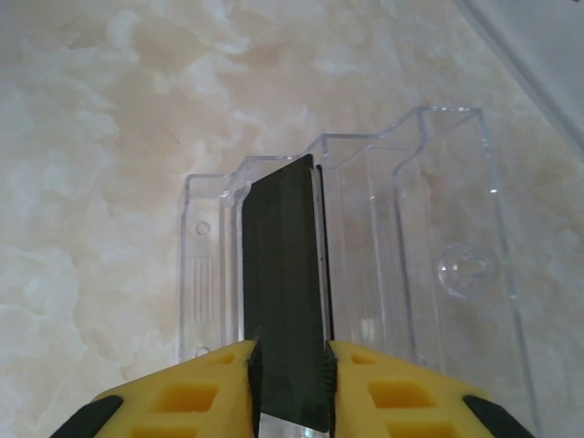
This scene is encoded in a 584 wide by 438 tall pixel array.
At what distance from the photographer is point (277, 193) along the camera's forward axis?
0.14 metres

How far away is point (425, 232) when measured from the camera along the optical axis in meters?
0.21

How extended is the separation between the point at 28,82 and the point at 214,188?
109 mm

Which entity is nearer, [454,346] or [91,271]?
[91,271]

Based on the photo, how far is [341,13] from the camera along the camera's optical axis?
237 millimetres

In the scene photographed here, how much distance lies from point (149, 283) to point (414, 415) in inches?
5.73

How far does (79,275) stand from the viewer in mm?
168

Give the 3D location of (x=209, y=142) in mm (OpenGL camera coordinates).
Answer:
(-45, 44, -197)

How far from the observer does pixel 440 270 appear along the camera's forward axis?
0.21 metres

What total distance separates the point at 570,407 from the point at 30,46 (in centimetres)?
36.1

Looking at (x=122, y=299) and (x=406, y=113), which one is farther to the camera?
(x=406, y=113)

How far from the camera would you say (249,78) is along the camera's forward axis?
0.692ft

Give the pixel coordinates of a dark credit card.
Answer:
[285, 292]

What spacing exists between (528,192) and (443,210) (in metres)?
0.07

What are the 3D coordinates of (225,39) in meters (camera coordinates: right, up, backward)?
(-0.040, 0.110, -0.214)

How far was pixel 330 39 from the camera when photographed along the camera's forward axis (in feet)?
0.76

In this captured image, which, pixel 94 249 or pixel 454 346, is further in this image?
pixel 454 346

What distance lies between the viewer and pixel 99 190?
0.18 m

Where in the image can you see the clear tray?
[411,237]
